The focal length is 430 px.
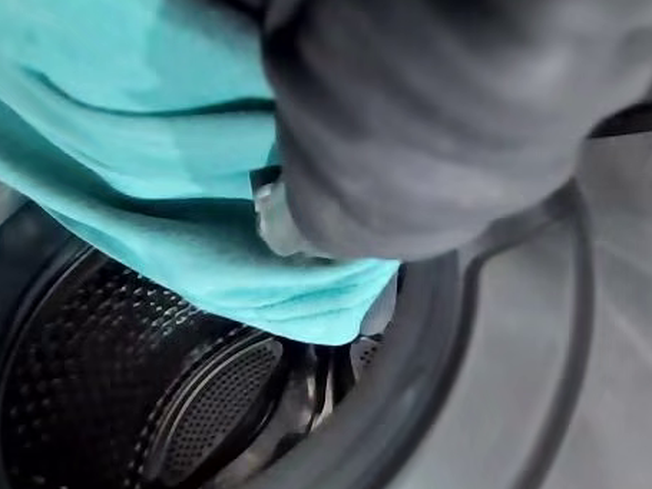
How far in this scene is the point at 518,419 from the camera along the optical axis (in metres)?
0.074

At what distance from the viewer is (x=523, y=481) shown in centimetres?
8.0

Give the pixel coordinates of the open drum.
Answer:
[123, 395]

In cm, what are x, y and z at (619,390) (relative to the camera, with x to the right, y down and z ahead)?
(6.0, 3.0, 9.0)

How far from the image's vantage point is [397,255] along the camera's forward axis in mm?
90

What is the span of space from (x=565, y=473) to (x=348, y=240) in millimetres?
62

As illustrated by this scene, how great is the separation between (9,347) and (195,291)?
10.36 inches

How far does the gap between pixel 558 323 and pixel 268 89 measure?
3.21 inches

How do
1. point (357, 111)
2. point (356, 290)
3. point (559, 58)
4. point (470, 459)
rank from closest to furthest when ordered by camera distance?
point (559, 58)
point (357, 111)
point (470, 459)
point (356, 290)

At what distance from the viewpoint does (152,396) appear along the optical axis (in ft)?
1.815

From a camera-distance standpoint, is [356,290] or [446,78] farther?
[356,290]

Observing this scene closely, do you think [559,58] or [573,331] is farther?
[573,331]

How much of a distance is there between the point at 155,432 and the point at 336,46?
1.894ft

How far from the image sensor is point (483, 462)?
0.265ft

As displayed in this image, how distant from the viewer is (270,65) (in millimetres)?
80

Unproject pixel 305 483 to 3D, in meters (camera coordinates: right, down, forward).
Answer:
(-0.005, 0.060, 0.105)

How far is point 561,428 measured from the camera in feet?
0.275

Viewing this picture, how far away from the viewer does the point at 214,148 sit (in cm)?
8.6
